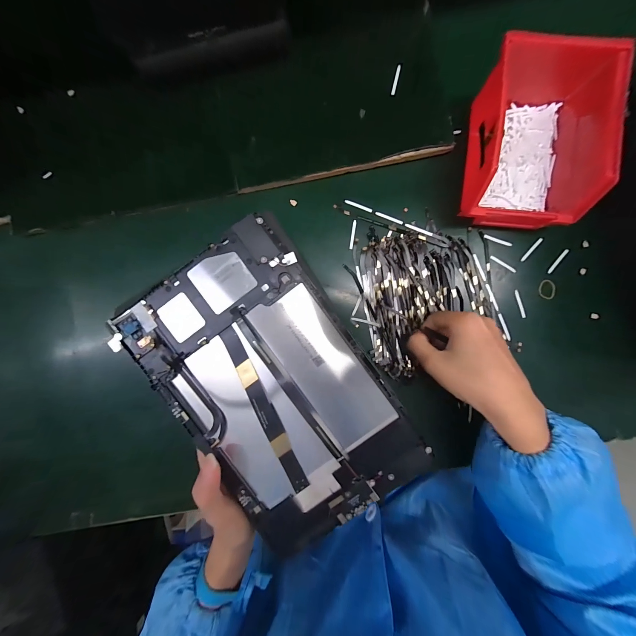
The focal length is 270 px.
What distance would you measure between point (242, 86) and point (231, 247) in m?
0.197

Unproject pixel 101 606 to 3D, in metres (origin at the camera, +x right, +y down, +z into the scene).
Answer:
(-0.311, 0.415, 0.389)

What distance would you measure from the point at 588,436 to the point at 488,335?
0.365 feet

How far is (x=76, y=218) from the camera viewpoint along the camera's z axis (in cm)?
30.5

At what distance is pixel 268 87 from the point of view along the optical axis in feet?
0.922

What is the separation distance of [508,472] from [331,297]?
0.221 metres

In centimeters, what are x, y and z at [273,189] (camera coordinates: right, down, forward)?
(-5.0, -14.2, 29.9)

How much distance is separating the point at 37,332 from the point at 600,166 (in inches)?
24.50

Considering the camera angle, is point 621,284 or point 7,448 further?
point 7,448

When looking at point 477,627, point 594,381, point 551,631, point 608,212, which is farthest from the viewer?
point 594,381

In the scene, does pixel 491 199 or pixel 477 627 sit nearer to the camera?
pixel 477 627

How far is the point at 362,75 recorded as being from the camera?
11.29 inches

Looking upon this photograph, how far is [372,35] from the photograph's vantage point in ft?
0.935

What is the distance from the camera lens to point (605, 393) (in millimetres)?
326

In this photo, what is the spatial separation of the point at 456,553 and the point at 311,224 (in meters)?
0.372

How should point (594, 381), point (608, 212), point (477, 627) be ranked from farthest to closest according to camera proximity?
point (594, 381), point (608, 212), point (477, 627)

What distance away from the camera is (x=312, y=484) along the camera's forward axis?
0.218 m

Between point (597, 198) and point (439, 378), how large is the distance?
21.3 cm

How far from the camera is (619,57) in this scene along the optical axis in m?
0.230

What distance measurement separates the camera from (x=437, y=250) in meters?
0.302

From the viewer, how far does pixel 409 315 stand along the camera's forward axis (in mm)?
299

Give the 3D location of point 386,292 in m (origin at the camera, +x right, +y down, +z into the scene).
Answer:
(0.076, -0.029, 0.301)

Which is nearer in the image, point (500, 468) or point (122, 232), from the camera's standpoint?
point (500, 468)
